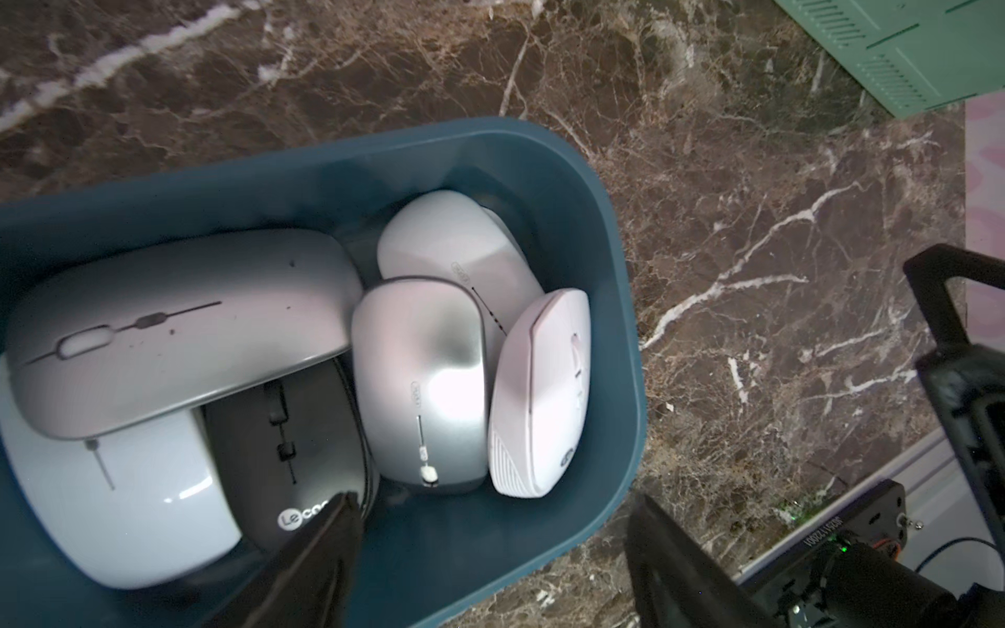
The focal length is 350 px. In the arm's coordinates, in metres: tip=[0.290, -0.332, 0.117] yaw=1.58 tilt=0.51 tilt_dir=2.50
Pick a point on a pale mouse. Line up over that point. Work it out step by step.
Pale mouse: pixel (543, 391)
Going straight down, the gripper lands at: (448, 430)
Gap right in the image ≈ 0.034 m
Gap up in the image ≈ 0.018 m
Image right, in the arm's axes = (cos(yaw), sin(yaw)) = (cos(1.58), sin(1.58)) = (-0.009, 1.000)
Image up, in the arm's axes = (-sin(yaw), cos(yaw)) = (-1.000, -0.009)
Move = gap right × image right + gap up × image up = 0.034 × (-0.009, 1.000) + 0.018 × (-1.000, -0.009) = (-0.018, 0.034) m
Target = tip + move = (0.290, -0.332) + (-0.018, 0.034) = (0.272, -0.298) m
Distance to move = √((-0.018)² + 0.034²) = 0.038 m
Lined up already (within 0.02 m)? 0.038 ≥ 0.02, so no
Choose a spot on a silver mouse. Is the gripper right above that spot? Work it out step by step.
Silver mouse: pixel (424, 381)
Going straight down, the gripper lands at: (448, 430)
Gap right in the image ≈ -0.010 m
Gap up in the image ≈ 0.020 m
Image right, in the arm's axes = (cos(yaw), sin(yaw)) = (cos(1.58), sin(1.58)) = (-0.009, 1.000)
Image up, in the arm's axes = (-sin(yaw), cos(yaw)) = (-1.000, -0.009)
Move = gap right × image right + gap up × image up = -0.010 × (-0.009, 1.000) + 0.020 × (-1.000, -0.009) = (-0.020, -0.010) m
Target = tip + move = (0.290, -0.332) + (-0.020, -0.010) = (0.270, -0.342) m
Distance to move = √((-0.020)² + (-0.010)²) = 0.022 m
Lined up (within 0.02 m)? 0.022 ≥ 0.02, so no
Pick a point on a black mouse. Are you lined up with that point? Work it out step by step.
Black mouse: pixel (294, 451)
Going straight down, the gripper lands at: (448, 430)
Gap right in the image ≈ -0.061 m
Gap up in the image ≈ -0.007 m
Image right, in the arm's axes = (cos(yaw), sin(yaw)) = (cos(1.58), sin(1.58)) = (-0.009, 1.000)
Image up, in the arm's axes = (-sin(yaw), cos(yaw)) = (-1.000, -0.009)
Move = gap right × image right + gap up × image up = -0.061 × (-0.009, 1.000) + (-0.007) × (-1.000, -0.009) = (0.008, -0.061) m
Target = tip + move = (0.290, -0.332) + (0.008, -0.061) = (0.298, -0.393) m
Distance to move = √(0.008² + (-0.061)²) = 0.062 m
Lined up (within 0.02 m)? 0.062 ≥ 0.02, so no
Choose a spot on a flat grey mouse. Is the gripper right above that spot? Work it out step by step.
Flat grey mouse: pixel (179, 332)
Going straight down, the gripper lands at: (448, 430)
Gap right in the image ≈ -0.095 m
Gap up in the image ≈ 0.042 m
Image right, in the arm's axes = (cos(yaw), sin(yaw)) = (cos(1.58), sin(1.58)) = (-0.009, 1.000)
Image up, in the arm's axes = (-sin(yaw), cos(yaw)) = (-1.000, -0.009)
Move = gap right × image right + gap up × image up = -0.095 × (-0.009, 1.000) + 0.042 × (-1.000, -0.009) = (-0.041, -0.095) m
Target = tip + move = (0.290, -0.332) + (-0.041, -0.095) = (0.249, -0.427) m
Distance to move = √((-0.041)² + (-0.095)²) = 0.103 m
Lined up (within 0.02 m)? 0.103 ≥ 0.02, so no
